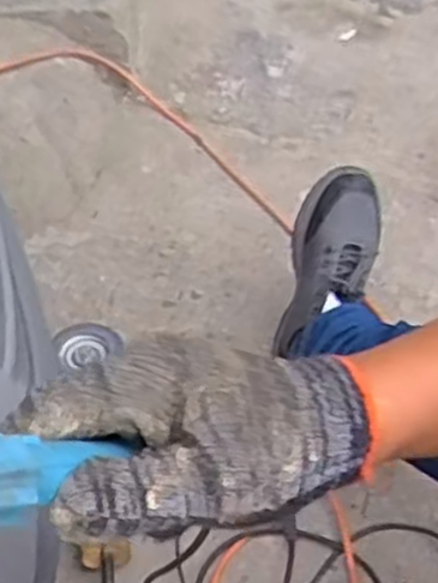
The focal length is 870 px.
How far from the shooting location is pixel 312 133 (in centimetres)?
150.5

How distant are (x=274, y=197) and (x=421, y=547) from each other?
64.5 centimetres

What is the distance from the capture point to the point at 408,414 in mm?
332

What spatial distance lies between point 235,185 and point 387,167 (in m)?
0.24

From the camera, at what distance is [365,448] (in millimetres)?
318

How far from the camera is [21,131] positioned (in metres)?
1.33

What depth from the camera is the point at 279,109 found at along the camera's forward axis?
5.086 ft

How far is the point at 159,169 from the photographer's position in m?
1.42

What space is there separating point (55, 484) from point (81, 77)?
50.17 inches

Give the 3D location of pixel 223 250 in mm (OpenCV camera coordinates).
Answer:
(6, -56, 1293)

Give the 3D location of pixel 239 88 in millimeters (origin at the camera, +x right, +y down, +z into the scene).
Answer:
(33, -344, 1602)

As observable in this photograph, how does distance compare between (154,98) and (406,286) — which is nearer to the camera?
(406,286)

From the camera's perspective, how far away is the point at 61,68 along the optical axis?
1453mm

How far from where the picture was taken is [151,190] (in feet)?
4.55

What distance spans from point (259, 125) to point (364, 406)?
48.63 inches

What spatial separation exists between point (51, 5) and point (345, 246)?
74.8cm

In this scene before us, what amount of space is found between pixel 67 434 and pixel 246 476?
62mm

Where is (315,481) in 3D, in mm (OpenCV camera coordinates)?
(35, 68, 308)

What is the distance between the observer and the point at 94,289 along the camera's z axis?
1.23 m
